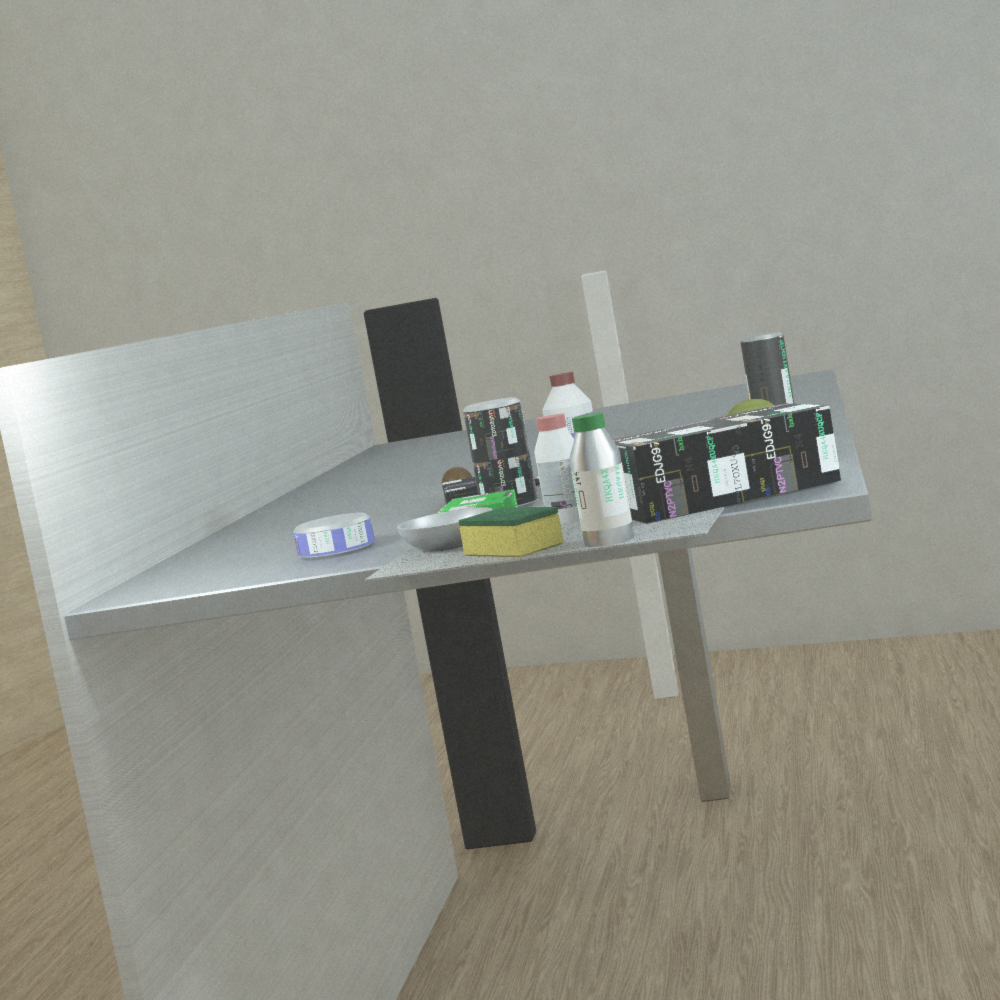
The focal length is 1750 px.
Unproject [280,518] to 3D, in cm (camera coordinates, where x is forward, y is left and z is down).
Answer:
(231.1, 28.9, 2.4)

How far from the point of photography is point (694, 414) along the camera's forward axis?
267.7 cm

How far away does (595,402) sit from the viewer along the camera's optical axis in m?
4.678

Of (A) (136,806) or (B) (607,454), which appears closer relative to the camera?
(B) (607,454)

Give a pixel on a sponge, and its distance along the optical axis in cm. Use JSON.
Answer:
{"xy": [511, 531], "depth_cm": 164.1}

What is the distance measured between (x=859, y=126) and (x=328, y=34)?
1482 millimetres

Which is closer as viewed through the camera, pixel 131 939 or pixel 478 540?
pixel 478 540

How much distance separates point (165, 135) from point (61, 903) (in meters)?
2.390

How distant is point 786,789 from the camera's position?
3.440m

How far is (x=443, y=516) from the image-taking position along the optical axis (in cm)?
183.0

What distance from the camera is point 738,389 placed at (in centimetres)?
295.6

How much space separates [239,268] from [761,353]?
313.3cm

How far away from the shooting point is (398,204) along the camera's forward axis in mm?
4796

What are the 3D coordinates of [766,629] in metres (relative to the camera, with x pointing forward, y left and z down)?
(4.610, -0.701, 0.341)

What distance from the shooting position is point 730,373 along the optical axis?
451.6 centimetres

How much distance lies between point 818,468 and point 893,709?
2228 mm

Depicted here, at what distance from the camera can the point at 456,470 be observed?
7.086 ft

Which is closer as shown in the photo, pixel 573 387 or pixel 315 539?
pixel 315 539
